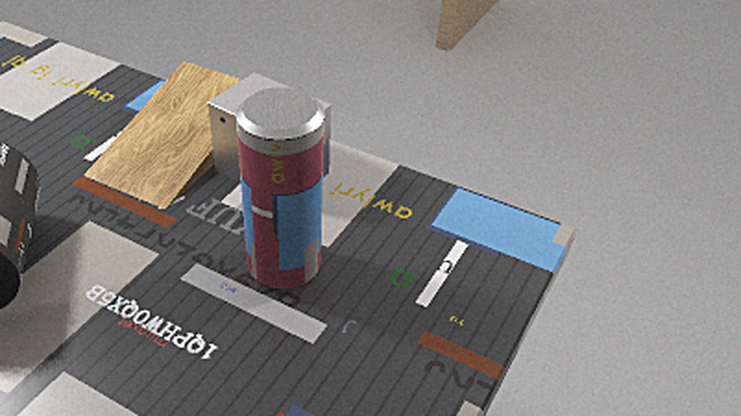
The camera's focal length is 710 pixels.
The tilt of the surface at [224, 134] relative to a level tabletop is 90°.
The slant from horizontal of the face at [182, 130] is 14°.
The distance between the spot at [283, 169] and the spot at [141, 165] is 20.9 cm.
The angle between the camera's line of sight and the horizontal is 40°.
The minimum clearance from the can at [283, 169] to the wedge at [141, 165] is 8.7 cm.
